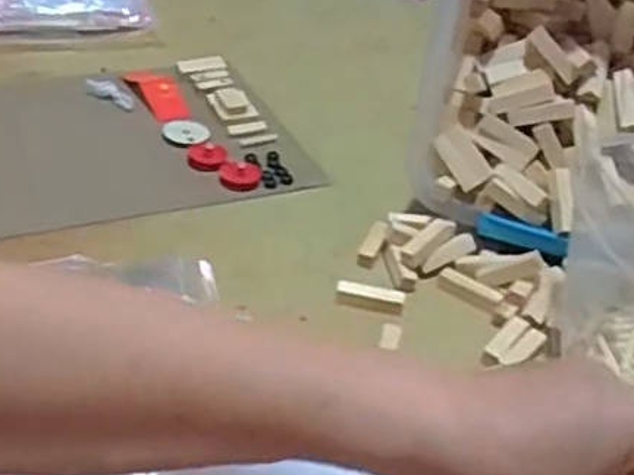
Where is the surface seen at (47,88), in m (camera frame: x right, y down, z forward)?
(-0.220, -0.122, 0.710)

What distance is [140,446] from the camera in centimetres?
31.7

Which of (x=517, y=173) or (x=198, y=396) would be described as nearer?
(x=198, y=396)

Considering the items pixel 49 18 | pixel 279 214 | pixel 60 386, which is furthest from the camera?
pixel 49 18

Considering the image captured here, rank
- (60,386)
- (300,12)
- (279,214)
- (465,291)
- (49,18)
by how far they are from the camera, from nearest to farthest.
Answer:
(60,386) < (465,291) < (279,214) < (49,18) < (300,12)

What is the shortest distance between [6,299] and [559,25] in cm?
41.4

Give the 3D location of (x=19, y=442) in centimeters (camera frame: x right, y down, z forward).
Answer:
(-10.3, 7.1, 30.5)

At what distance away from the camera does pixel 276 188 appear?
0.625 metres

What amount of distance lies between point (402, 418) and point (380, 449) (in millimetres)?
14

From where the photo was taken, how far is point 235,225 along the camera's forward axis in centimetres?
58.2

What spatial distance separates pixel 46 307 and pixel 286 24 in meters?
0.631

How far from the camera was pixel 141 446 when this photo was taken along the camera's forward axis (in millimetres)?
317

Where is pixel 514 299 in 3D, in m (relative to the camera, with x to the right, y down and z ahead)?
(0.119, 0.038, 0.526)

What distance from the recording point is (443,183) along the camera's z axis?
560 mm

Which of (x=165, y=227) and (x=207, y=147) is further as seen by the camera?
(x=207, y=147)

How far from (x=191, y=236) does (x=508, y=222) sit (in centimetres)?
20.5

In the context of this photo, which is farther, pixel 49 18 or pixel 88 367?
pixel 49 18

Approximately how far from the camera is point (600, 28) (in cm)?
57.7

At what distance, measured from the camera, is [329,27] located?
0.880m

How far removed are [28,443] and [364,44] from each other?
24.61 inches

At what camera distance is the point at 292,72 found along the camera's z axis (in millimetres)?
809

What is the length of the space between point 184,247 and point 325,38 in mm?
374

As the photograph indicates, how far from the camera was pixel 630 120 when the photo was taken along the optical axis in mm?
539
